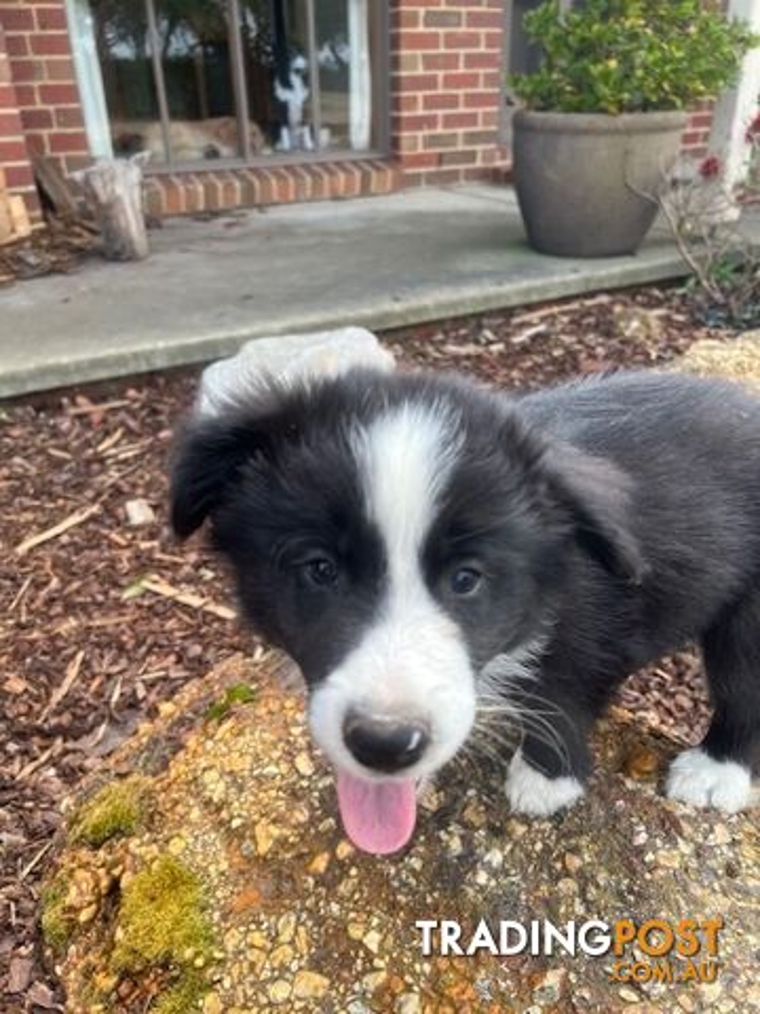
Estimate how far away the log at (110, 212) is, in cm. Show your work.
Edges: (113, 157), (113, 260)
Physical size ≈ 14.0 cm
Size in the image = 260 - 157 = 103 px
Focal length ≈ 780 px
Distance from the camera = focal length * physical size / size in the image = 780 * 14.0 / 103 = 106.0 cm
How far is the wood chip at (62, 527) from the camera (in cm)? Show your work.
Edges: (15, 553), (99, 506)
Physical size ≈ 7.0 cm
Size in the image = sqrt((99 - 15)^2 + (553 - 506)^2) = 96 px
Distance from the camera = focal length * physical size / size in the image = 780 * 7.0 / 96 = 56.9 cm
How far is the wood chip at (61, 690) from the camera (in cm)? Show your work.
Edges: (83, 650), (42, 721)
Physical size ≈ 4.9 cm
Size in the image = sqrt((83 - 42)^2 + (721 - 650)^2) = 82 px
Distance from the camera = focal length * physical size / size in the image = 780 * 4.9 / 82 = 46.6 cm
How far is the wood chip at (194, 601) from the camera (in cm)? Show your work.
Edges: (141, 580), (236, 616)
Physical size ≈ 6.7 cm
Size in the image = sqrt((236 - 141)^2 + (616 - 580)^2) = 102 px
Distance from the camera = focal length * physical size / size in the image = 780 * 6.7 / 102 = 51.2 cm
